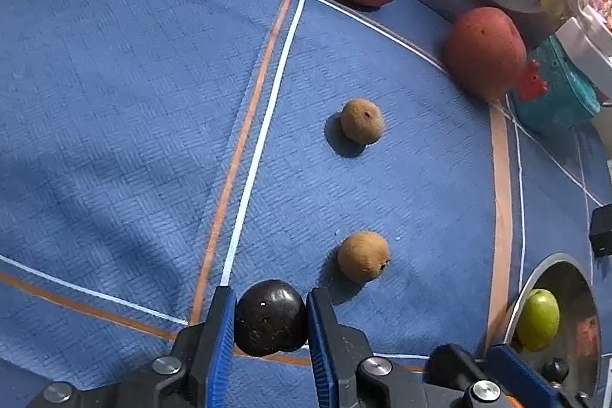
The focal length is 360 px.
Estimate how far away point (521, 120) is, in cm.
30.7
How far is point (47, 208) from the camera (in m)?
0.140
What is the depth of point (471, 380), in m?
0.129
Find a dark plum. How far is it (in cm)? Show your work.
Pixel: (270, 317)
Opposite edges: (270, 279), (270, 355)
Size in the image = 355 − 279 = 76 px
Real size ≈ 2.5 cm
Depth = focal length × real size ÷ size in the image = 360 × 2.5 ÷ 76 = 11.8 cm
